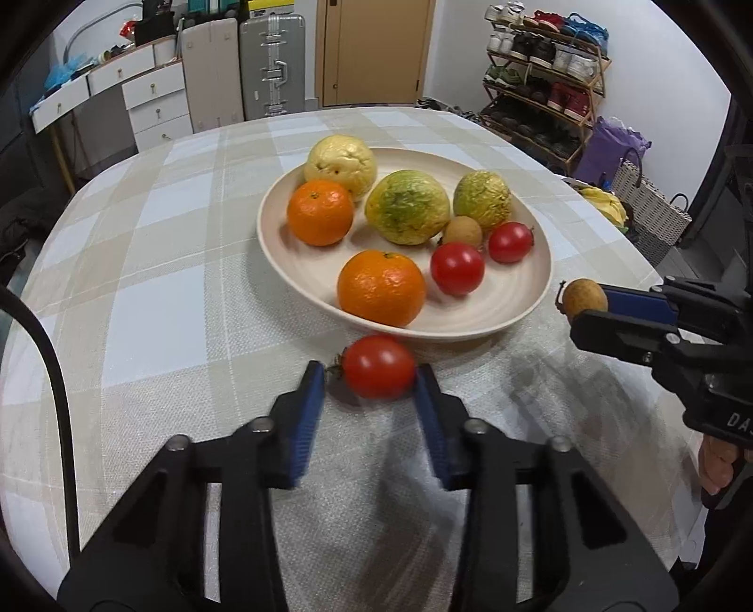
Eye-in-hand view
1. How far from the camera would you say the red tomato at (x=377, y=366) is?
Around 11.0 cm
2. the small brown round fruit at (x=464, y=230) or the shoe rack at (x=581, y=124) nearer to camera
The small brown round fruit
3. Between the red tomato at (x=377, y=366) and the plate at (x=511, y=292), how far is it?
Around 10.7 cm
